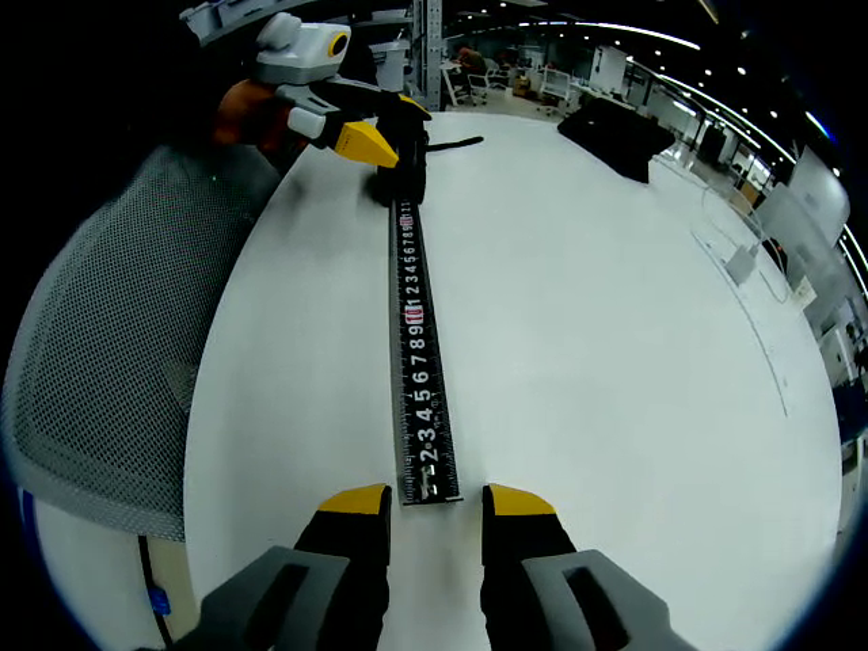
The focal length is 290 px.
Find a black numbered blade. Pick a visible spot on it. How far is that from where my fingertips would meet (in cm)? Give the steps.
Where the fingertips would meet: at (445, 474), depth ~ 12.5 cm
Black numbered blade: at (423, 434), depth ~ 12.8 cm
Forward = object depth - fingertip depth = 12.8 - 12.5 = 0.3 cm
Right of the fingertips ~ -1.0 cm
Down from the fingertips ~ -2.0 cm
Distance = sqrt(forward**2 + right**2 + down**2) = sqrt(0.3**2 + (-1.0)**2 + (-2.0)**2) = 2.3 cm
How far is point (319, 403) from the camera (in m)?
0.151
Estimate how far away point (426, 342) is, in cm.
15.7
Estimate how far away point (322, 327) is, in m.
0.176
